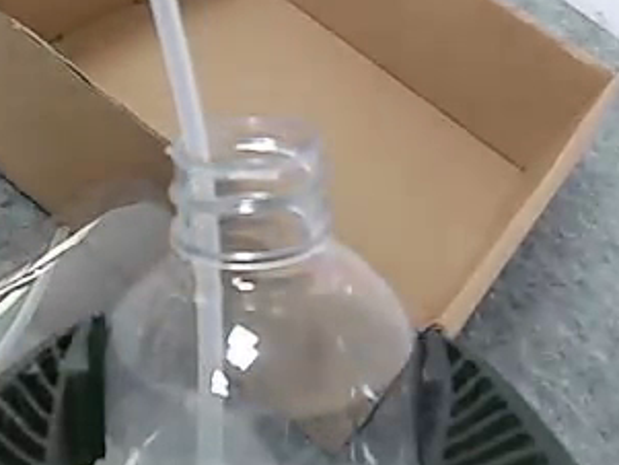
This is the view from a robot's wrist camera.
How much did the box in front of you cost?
I can't tell from the photo

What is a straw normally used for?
Sipping drinks

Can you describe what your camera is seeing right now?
A clear plastic bottle with a pale straw in it sits between two dark ribbed gripper fingers, with a cardboard box on a speckled grey surface behind it.

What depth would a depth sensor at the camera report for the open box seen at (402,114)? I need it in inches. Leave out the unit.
13.3

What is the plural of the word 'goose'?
Geese

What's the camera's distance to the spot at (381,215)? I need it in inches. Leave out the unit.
11.8

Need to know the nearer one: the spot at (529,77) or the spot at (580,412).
spot at (580,412)

